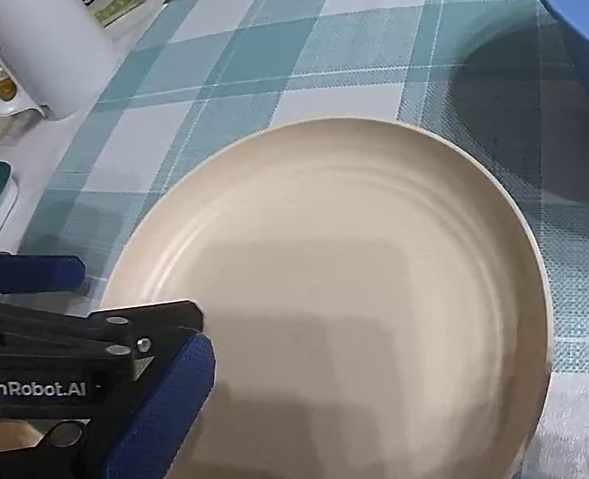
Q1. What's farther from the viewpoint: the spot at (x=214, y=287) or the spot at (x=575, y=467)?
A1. the spot at (x=214, y=287)

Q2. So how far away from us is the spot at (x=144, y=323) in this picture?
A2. 16.2 centimetres

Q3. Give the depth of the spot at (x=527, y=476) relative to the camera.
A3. 13.4 centimetres

